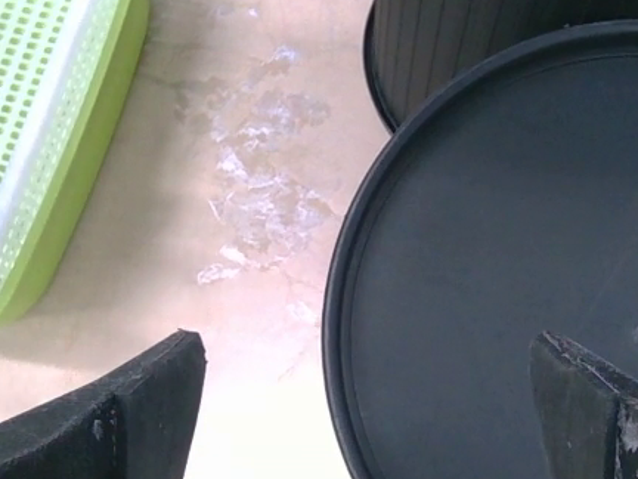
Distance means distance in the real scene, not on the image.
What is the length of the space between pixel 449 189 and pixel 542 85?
0.182 ft

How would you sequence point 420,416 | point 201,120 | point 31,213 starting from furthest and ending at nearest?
point 201,120 → point 31,213 → point 420,416

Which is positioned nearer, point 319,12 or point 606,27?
point 606,27

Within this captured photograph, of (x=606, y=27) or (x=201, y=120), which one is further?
(x=201, y=120)

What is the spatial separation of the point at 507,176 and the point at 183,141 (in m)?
0.345

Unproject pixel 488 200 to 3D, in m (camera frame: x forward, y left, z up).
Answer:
(0.238, -0.064, 0.015)

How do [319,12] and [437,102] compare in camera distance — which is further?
[319,12]

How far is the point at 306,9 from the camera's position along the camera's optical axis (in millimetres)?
540

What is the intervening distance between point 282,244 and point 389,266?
27.0 cm

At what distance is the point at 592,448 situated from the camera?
10.3cm

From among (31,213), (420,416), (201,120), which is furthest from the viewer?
(201,120)

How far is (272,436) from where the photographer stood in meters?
0.472

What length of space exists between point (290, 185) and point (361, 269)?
281mm

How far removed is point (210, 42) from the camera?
544 mm

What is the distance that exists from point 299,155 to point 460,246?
0.295m

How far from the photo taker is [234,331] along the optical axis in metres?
0.492

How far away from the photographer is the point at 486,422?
221mm

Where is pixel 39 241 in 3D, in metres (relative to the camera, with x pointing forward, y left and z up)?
(0.444, 0.187, -0.002)

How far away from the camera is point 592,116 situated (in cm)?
23.9

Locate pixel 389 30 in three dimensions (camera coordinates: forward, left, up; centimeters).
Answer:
(40.8, -4.5, 13.2)

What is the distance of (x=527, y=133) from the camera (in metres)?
0.241

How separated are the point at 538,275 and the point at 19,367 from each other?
1.401 feet

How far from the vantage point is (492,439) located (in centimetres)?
21.9
